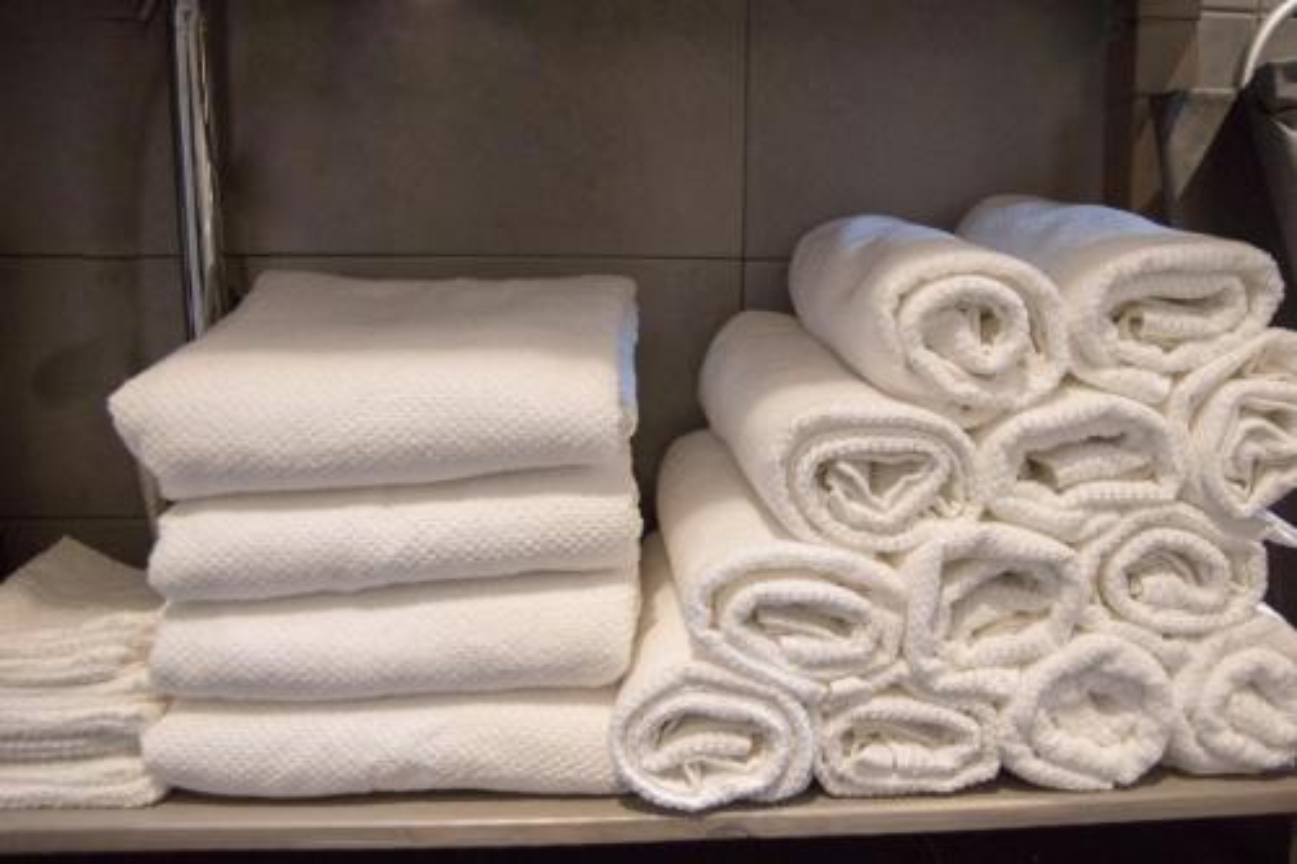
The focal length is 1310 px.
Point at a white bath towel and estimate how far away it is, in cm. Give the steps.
Location: (390, 387)
Edges: (115, 419), (629, 356)
Apparent size = sqrt((629 - 115)^2 + (419 - 356)^2) = 518 px
Physical size ≈ 36.0 cm
Depth = focal length * physical size / apparent size = 1310 * 36.0 / 518 = 91.0 cm
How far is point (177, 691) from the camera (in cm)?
93.1
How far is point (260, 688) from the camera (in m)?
0.919
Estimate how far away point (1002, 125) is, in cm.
123.9
